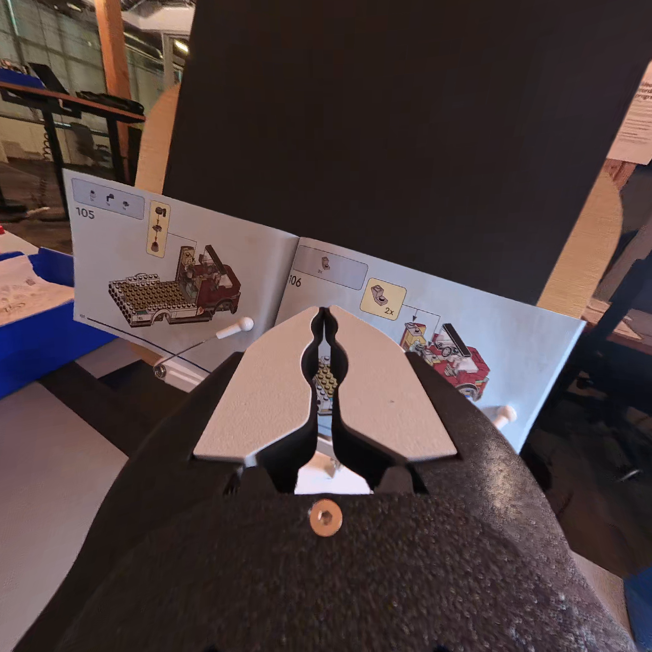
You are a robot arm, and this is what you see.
Give the depth of point [301, 405] relative to the camera. Answer in a sentence.
Its depth is about 7.6 centimetres.

Is the distance from the camera to point [100, 75] smaller than the distance from the camera to point [611, 189]? (yes/no)
no

Is point [199, 59] less than 50 centimetres out from the lens? (yes/no)
yes

How far does point [192, 172] lie from the point of view of this shot? Tell me briefly.
Depth: 21.1 centimetres.

